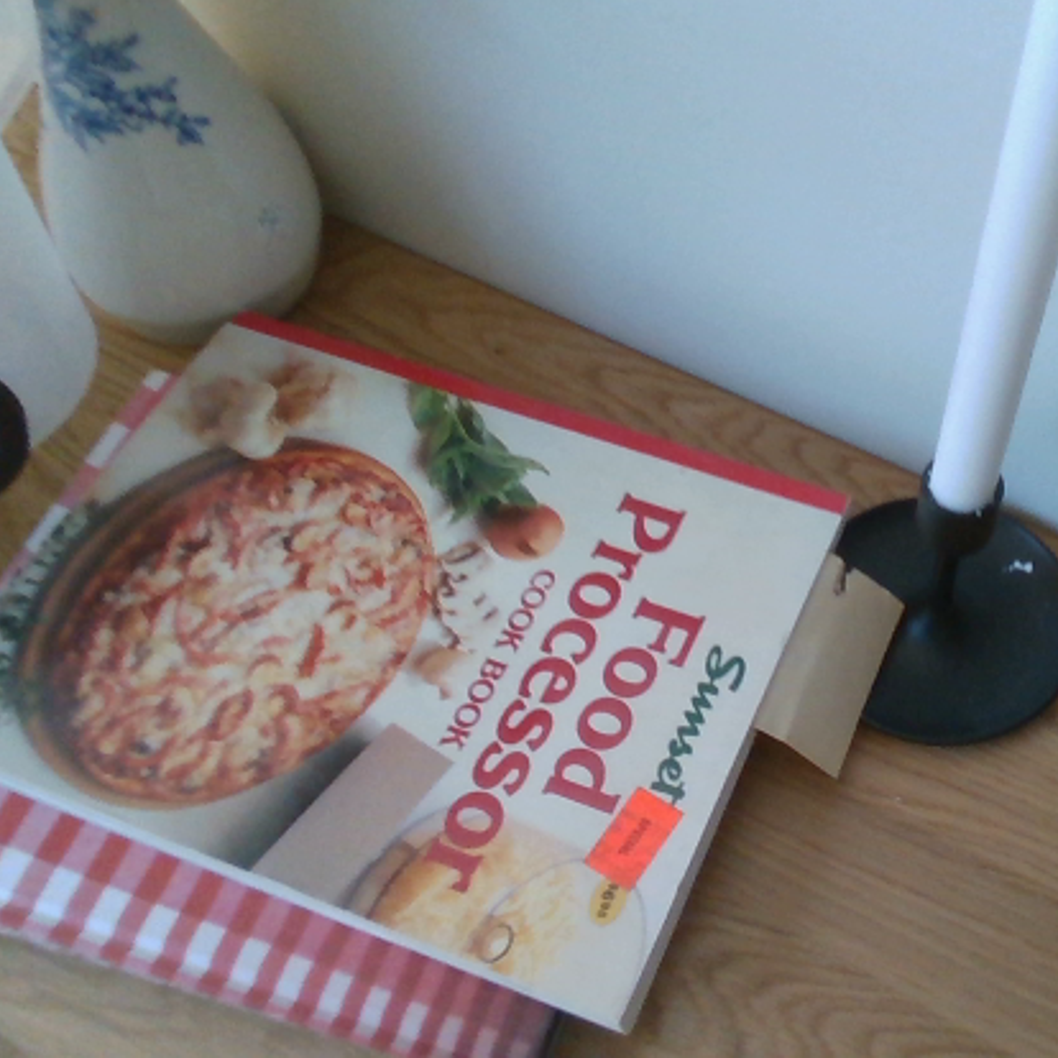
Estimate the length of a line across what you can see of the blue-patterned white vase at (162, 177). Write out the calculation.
True size ≈ 15.0 cm
Edges: (35, 2), (259, 311)
Apparent size = √((259 − 35)² + (311 − 2)²) = 382 px
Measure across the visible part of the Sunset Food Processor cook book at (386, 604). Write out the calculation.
True size ≈ 20.8 cm
Edges: (271, 897), (474, 384)
Apparent size = √((474 − 271)² + (897 − 384)²) = 552 px
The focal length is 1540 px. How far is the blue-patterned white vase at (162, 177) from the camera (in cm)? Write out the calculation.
Depth = focal length × true size ÷ apparent size = 1540 × 15.0 ÷ 382 = 60.5 cm
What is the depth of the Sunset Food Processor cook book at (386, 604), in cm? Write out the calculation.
Depth = focal length × true size ÷ apparent size = 1540 × 20.8 ÷ 552 = 58.0 cm
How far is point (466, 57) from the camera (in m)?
0.59
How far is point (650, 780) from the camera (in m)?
0.52
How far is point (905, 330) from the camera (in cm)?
57.4
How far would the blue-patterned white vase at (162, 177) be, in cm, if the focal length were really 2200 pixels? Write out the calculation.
Depth = focal length × true size ÷ apparent size = 2200 × 15.0 ÷ 382 = 86.4 cm
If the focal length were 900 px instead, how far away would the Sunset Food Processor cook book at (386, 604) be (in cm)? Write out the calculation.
Depth = focal length × true size ÷ apparent size = 900 × 20.8 ÷ 552 = 33.9 cm
